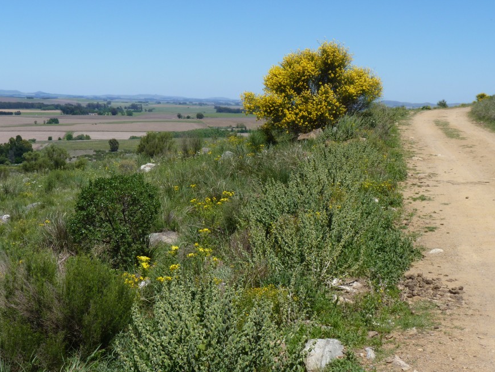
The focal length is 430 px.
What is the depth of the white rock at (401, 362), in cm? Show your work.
Edge pixels: (394, 356), (409, 369)
Actual size ≈ 16.6 cm
Size in pixels = √((409 − 394)² + (369 − 356)²) = 20 px
Depth = focal length × actual size ÷ size in pixels = 430 × 16.6 ÷ 20 = 356.9 cm
